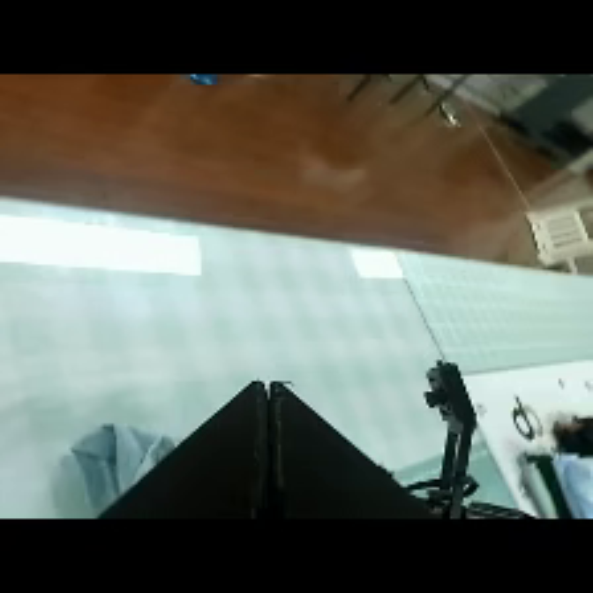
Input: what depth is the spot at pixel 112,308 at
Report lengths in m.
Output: 0.635 meters from the camera.
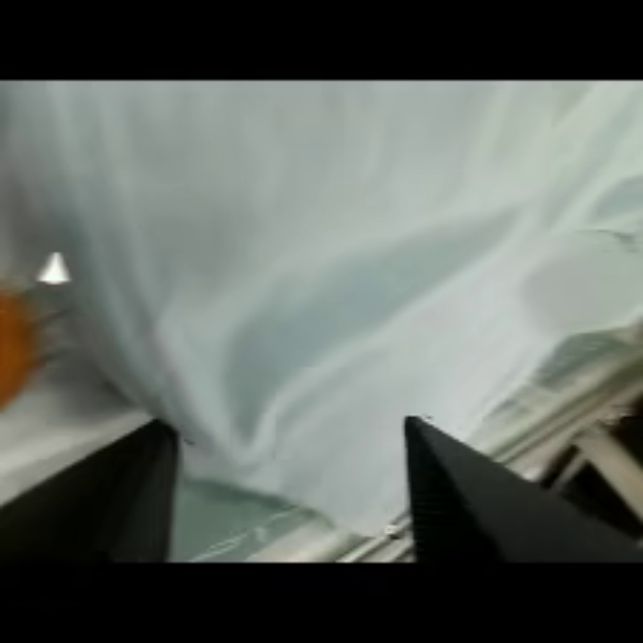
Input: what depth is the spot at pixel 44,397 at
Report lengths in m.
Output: 0.153 meters from the camera.
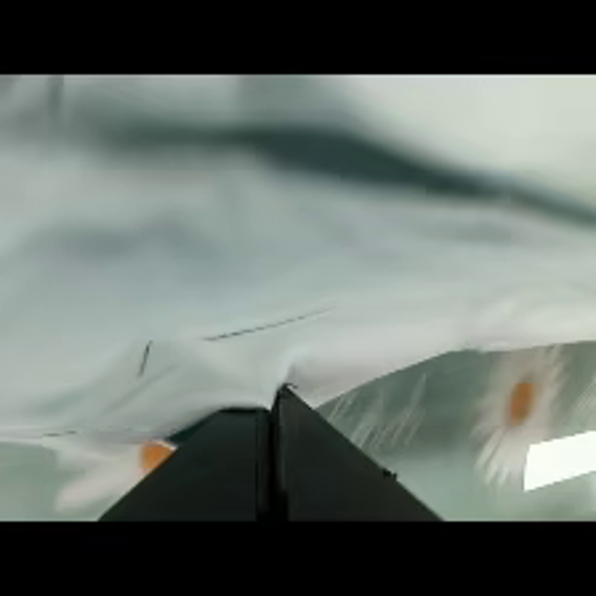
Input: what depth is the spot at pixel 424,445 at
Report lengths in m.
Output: 0.431 meters from the camera.
